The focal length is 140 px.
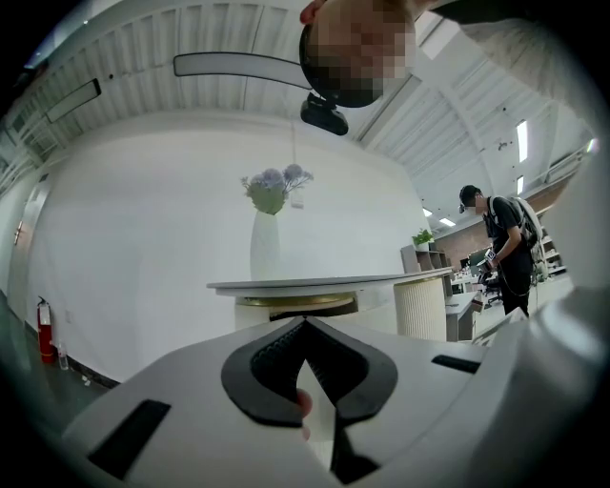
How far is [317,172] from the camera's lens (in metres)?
1.11

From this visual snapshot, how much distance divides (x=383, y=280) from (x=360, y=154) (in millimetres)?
1631

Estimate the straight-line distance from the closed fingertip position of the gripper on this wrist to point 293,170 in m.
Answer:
0.34

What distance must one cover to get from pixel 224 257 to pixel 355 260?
2.825 ft

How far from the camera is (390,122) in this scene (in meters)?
1.24

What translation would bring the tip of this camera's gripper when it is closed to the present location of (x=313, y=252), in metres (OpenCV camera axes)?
(0.038, -0.004, 0.801)

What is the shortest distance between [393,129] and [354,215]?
1656mm

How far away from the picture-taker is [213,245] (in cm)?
71.7

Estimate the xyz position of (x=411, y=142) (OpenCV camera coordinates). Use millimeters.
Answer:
(1641, -1593, 1654)

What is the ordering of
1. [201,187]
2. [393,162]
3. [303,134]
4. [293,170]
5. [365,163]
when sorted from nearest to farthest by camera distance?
[293,170]
[201,187]
[303,134]
[365,163]
[393,162]

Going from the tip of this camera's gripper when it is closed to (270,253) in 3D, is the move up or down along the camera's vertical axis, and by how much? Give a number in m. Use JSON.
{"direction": "up", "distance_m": 0.032}

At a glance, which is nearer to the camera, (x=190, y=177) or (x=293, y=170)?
(x=293, y=170)

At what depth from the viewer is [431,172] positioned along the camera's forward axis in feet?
7.21

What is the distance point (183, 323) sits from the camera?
1.824ft

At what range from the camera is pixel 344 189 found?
1158mm

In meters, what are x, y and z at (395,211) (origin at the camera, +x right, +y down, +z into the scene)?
(0.941, -0.353, 1.356)

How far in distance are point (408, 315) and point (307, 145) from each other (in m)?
1.47

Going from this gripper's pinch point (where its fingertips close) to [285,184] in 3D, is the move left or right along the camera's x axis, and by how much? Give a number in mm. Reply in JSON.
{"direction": "left", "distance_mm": 61}

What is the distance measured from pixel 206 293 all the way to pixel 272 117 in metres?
1.60

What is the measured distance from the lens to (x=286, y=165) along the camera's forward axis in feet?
3.34

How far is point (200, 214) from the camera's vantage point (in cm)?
72.6

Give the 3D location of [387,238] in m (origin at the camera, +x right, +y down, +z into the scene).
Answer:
(0.737, -0.052, 1.196)

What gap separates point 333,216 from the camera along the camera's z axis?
103.8cm

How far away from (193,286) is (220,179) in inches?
26.61

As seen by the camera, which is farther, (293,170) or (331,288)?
(293,170)

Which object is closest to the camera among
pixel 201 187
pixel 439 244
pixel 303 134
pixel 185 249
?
pixel 185 249
